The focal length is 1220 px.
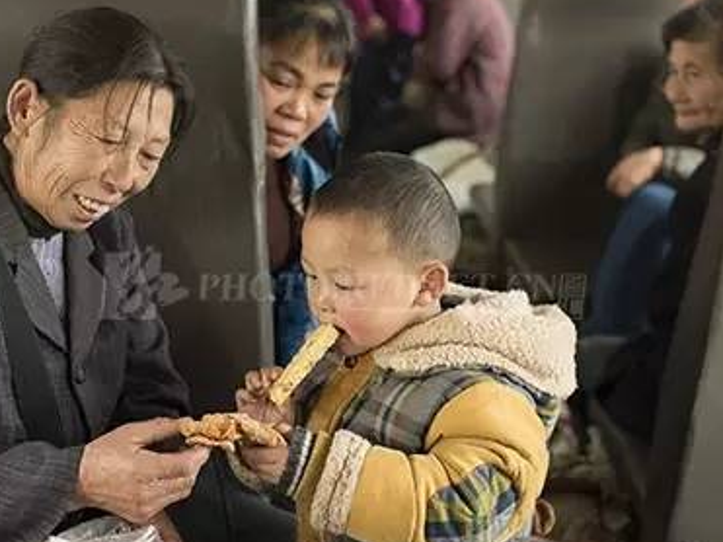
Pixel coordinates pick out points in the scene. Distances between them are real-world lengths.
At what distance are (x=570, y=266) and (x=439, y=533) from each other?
5.84 feet

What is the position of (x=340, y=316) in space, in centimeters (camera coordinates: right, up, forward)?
(-2, -5, 127)

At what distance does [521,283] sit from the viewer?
1.52 m

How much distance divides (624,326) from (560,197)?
1.66 feet

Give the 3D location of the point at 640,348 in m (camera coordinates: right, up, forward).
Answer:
(0.50, -0.14, 2.22)

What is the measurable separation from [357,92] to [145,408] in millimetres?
3595

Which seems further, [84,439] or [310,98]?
[310,98]

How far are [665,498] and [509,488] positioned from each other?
685 mm

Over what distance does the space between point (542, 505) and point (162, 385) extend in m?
0.51

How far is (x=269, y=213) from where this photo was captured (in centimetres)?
190

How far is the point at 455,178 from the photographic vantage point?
3777mm

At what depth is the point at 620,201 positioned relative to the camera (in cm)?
296

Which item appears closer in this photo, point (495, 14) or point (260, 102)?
point (260, 102)

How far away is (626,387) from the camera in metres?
2.20

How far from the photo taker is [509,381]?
127 cm

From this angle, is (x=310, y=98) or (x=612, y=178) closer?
(x=310, y=98)

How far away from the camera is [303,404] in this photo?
1.39 m

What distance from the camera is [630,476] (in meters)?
2.07

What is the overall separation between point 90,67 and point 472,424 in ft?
1.71

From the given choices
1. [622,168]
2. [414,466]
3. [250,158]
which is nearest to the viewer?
[414,466]

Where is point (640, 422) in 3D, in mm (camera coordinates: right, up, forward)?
(492, -267, 2163)

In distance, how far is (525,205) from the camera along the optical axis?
3.03m

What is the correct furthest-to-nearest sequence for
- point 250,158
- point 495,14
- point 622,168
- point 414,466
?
point 495,14 > point 622,168 > point 250,158 > point 414,466
